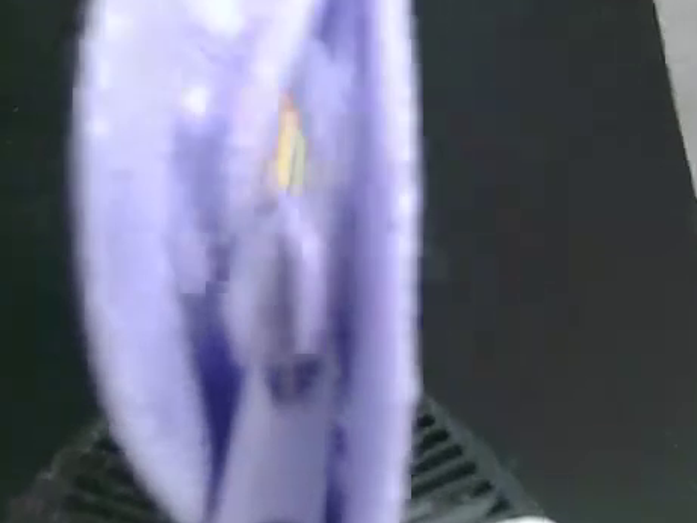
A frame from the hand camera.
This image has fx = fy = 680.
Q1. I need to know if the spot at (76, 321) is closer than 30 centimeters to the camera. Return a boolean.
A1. True

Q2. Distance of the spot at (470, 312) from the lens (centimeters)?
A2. About 31.6 centimeters

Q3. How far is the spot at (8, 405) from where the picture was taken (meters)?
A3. About 0.224 meters

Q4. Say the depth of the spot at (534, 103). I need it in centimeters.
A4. About 32.5 centimeters

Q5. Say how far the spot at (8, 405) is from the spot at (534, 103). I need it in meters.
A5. About 0.255 meters

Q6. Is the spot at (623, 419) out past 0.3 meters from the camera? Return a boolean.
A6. True

